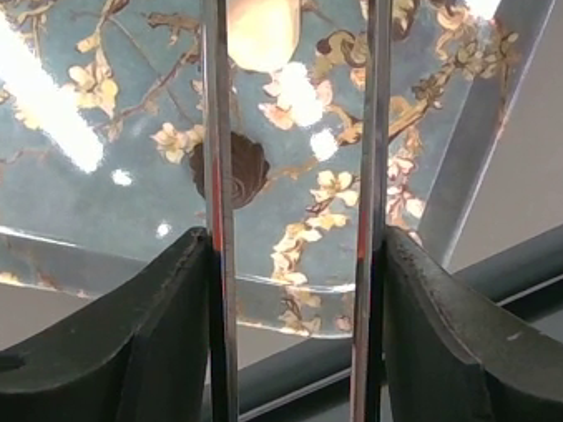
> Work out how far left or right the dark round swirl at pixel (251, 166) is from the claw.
Should be 1.7 centimetres left.
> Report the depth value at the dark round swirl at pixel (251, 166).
Maybe 24.8 centimetres.
